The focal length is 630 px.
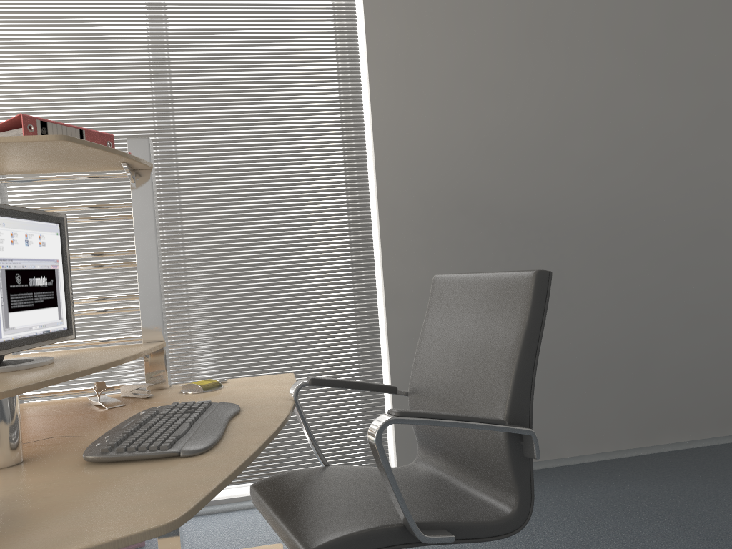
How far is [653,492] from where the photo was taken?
2.80 meters

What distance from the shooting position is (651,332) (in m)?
3.37

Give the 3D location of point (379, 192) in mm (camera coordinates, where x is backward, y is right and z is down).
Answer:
(-3107, 65, -401)

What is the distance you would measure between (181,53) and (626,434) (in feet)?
9.69

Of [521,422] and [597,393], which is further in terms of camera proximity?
[597,393]

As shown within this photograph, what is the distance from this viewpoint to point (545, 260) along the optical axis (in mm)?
3261

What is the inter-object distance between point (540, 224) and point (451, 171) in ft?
1.78

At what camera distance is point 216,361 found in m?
3.03

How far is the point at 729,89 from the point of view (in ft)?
11.3

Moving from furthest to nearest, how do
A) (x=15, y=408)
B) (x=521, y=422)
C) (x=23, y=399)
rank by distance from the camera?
(x=23, y=399) > (x=521, y=422) > (x=15, y=408)

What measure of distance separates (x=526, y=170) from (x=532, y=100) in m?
0.36

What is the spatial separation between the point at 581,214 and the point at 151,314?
224 cm

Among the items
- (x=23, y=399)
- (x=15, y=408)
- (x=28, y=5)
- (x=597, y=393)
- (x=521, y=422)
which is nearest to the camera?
(x=15, y=408)

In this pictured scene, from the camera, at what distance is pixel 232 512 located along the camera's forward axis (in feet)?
9.63

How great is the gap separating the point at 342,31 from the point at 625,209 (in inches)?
67.9

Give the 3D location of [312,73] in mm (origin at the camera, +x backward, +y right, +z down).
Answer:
(-3118, -262, -986)

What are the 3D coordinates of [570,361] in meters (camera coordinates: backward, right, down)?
(-3.28, 1.06, 0.45)

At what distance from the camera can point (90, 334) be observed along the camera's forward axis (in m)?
2.94

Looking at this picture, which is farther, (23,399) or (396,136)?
(396,136)

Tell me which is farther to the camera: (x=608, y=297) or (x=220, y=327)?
(x=608, y=297)

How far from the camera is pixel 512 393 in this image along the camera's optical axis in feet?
4.74

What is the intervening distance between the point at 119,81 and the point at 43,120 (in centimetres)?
138

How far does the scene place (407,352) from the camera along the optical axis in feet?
10.3
